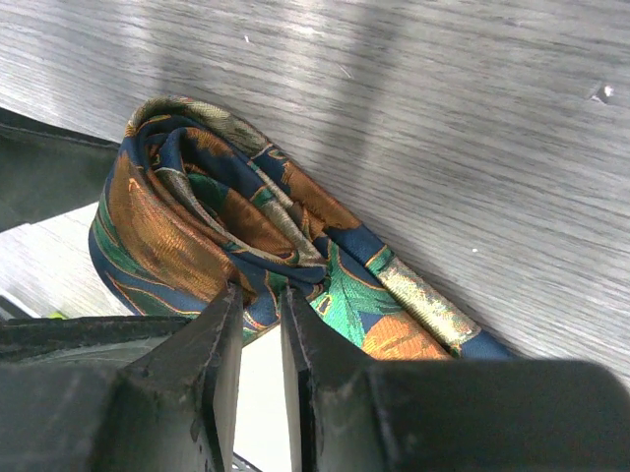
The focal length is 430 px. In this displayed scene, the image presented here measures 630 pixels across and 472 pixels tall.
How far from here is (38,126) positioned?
0.470 feet

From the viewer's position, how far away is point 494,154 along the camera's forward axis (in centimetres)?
11.8

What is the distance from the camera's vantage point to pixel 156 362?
7.7 cm

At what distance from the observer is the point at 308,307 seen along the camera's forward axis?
0.389ft

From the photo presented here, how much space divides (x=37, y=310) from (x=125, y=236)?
31.7 centimetres

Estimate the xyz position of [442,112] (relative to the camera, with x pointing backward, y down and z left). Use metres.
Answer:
(-0.118, -0.033, -0.034)

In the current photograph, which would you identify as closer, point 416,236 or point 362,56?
point 362,56

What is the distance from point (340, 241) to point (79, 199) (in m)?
0.109

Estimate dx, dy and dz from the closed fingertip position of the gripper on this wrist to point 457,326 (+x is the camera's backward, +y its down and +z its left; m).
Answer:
(-0.001, 0.011, -0.067)

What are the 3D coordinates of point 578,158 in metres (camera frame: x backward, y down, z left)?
(-0.110, -0.019, -0.064)

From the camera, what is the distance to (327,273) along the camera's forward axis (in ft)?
0.482

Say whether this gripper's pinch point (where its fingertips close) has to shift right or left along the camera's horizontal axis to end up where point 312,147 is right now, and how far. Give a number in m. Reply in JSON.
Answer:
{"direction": "right", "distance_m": 0.018}

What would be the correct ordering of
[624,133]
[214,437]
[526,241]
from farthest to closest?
[526,241]
[624,133]
[214,437]

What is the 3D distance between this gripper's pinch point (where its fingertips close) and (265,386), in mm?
115

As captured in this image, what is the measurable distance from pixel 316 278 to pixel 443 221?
0.043 meters

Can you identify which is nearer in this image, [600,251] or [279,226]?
[600,251]

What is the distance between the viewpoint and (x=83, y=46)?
166 millimetres

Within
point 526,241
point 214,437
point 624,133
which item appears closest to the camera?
point 214,437

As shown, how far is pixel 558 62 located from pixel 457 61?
0.85 inches

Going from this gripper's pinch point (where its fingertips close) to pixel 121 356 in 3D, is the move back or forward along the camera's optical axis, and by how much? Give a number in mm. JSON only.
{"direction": "back", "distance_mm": 37}

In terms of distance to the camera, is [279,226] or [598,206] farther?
[279,226]

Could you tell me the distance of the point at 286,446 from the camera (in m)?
0.267

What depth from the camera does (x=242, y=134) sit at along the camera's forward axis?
148mm

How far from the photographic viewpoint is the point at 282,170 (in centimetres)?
14.8

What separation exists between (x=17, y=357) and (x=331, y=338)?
0.075 m

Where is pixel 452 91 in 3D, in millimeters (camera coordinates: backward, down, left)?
(-115, -37, -35)
